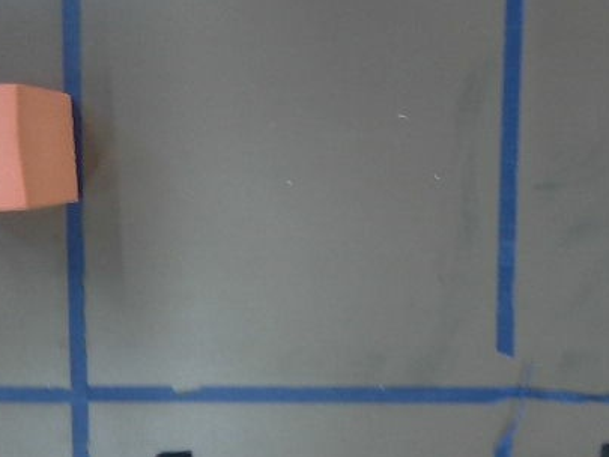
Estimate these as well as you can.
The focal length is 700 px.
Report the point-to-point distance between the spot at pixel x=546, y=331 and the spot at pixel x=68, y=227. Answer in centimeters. 27.7 centimeters
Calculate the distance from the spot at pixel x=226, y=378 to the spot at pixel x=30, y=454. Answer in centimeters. 12.6 centimeters
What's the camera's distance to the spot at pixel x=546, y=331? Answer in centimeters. 38.8 centimeters
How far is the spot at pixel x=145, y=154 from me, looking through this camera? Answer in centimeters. 39.6 centimeters
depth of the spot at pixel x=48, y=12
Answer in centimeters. 39.1 centimeters
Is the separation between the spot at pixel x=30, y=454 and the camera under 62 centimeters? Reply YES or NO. YES
